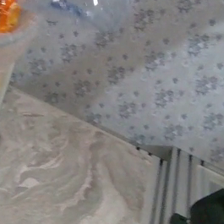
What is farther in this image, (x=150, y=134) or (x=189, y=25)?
(x=150, y=134)

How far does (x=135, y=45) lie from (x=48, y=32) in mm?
190

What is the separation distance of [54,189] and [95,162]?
0.122 m

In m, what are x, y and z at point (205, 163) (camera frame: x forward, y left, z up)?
(0.805, -0.214, -0.121)

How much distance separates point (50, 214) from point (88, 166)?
0.146 m

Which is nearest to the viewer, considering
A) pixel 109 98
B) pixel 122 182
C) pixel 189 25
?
pixel 122 182

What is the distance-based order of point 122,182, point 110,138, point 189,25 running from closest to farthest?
point 122,182, point 189,25, point 110,138

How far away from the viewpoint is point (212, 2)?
656 mm

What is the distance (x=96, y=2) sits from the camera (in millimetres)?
203

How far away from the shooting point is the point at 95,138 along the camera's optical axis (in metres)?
0.711

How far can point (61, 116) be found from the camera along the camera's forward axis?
2.355ft

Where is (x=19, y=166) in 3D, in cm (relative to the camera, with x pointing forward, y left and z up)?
(55.6, 15.9, -9.3)

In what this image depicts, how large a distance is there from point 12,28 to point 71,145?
33.1 centimetres

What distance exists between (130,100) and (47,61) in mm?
209

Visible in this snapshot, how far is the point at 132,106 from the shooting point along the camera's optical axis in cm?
78.2

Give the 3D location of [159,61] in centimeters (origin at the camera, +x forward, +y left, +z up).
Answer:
(72.3, -9.4, 10.2)

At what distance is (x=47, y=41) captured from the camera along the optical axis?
74.6cm

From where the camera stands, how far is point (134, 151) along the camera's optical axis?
0.728 meters

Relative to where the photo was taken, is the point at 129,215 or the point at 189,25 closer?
the point at 129,215

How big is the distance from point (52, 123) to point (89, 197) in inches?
7.54

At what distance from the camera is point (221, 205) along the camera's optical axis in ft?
1.523

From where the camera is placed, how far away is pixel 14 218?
1.539ft

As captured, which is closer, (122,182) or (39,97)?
(122,182)
